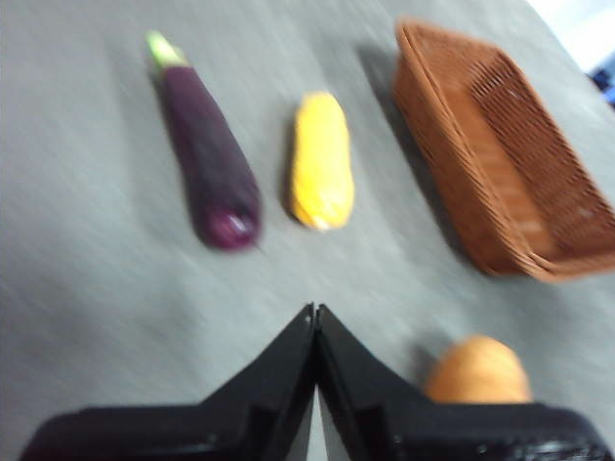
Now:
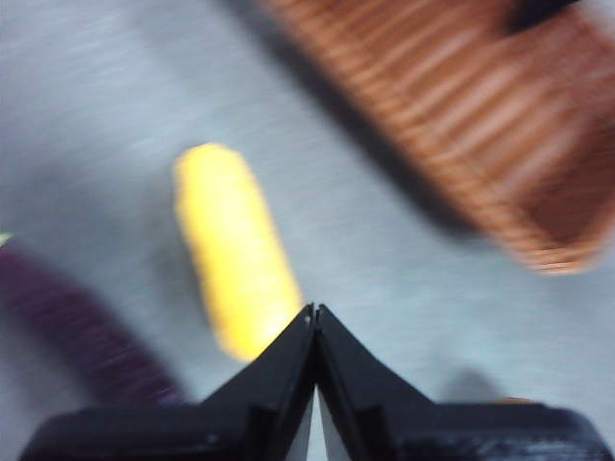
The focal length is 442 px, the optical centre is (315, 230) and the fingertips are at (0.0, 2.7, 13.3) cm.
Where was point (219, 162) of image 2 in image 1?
[329, 105]
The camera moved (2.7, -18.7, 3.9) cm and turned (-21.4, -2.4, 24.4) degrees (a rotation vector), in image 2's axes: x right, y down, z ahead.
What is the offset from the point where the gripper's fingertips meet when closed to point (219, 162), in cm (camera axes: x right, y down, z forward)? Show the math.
In image 1: (329, 105)
Lens distortion: small
Without the rotation = (329, 105) rotated by (21.4, 2.4, -24.4) degrees = (248, -97)
Parallax in y = -97 − 162 = -259 px
Pixels from centre = -97 − 230 = -327 px
Depth = (focal length × move down − pixels from centre × move ahead) ÷ parallax = (442 × (-18.7) − (-327) × 3.9) ÷ (-259) = (-8265.4 − (-1275.3)) ÷ (-259) = -6990.1 ÷ (-259) = 27.0 cm
Right of the camera = (x − centre x) × depth ÷ focal length = (219 − 315) × 27.0 ÷ 442 = -5.9 cm
Down from the camera = (y − centre y) × depth ÷ focal length = (162 − 230) × 27.0 ÷ 442 = -4.2 cm
From the fingertips = (right, down, depth) − fingertips = (-5.9, -4.2, 27.0) − (0.0, 2.7, 13.3) = (-5.9, -6.9, 13.7) cm
Between the fingers? no
